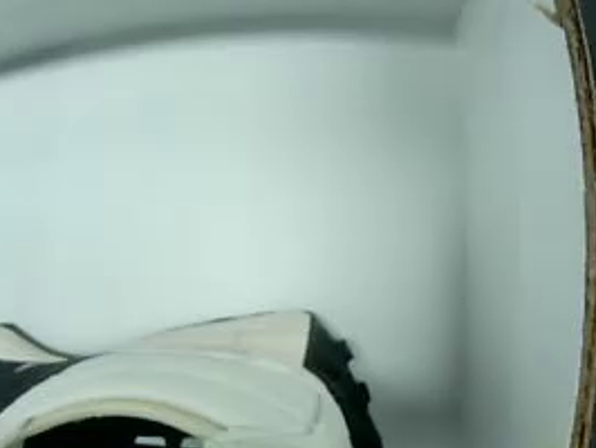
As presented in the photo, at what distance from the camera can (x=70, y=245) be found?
0.681ft

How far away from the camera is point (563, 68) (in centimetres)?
9.8

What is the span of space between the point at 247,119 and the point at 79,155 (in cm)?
8.4

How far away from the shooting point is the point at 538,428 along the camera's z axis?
4.22 inches

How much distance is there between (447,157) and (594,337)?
118 millimetres

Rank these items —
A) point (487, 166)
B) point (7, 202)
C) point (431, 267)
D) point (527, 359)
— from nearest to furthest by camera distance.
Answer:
point (527, 359)
point (487, 166)
point (431, 267)
point (7, 202)

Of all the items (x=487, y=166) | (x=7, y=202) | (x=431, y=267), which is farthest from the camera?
(x=7, y=202)

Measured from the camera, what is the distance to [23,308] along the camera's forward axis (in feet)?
0.678

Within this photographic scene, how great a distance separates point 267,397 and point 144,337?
0.105 meters

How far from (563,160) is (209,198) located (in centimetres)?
14.4

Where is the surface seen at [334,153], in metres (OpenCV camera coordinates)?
(0.015, -0.030, 0.200)

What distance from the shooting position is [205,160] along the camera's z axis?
205 mm

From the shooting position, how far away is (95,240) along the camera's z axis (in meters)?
0.206

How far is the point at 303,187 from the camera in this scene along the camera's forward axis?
20.0 cm

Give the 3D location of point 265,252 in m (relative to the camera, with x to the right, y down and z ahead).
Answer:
(-0.014, 0.012, 0.198)

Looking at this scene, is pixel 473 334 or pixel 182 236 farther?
pixel 182 236

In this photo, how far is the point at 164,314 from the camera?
0.199 metres

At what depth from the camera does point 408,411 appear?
7.31 inches

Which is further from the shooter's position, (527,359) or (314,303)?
(314,303)

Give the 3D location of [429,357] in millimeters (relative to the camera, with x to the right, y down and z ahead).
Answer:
(55, 55, 187)

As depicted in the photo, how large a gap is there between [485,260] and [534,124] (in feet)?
0.215

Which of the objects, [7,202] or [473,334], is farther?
[7,202]
